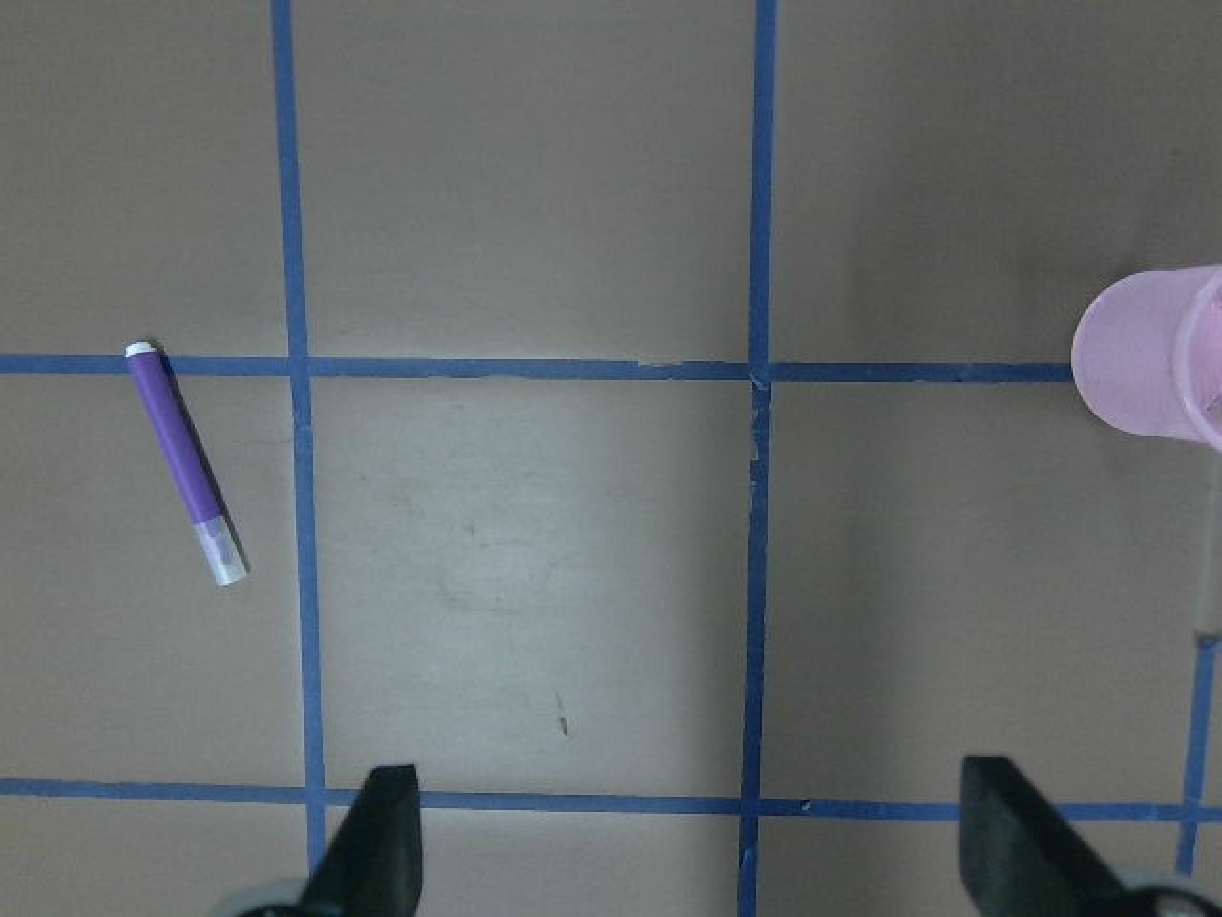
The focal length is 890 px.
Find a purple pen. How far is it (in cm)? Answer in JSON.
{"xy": [214, 533], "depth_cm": 48.2}
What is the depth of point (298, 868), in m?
0.521
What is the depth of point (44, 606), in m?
0.497
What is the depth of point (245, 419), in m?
0.473
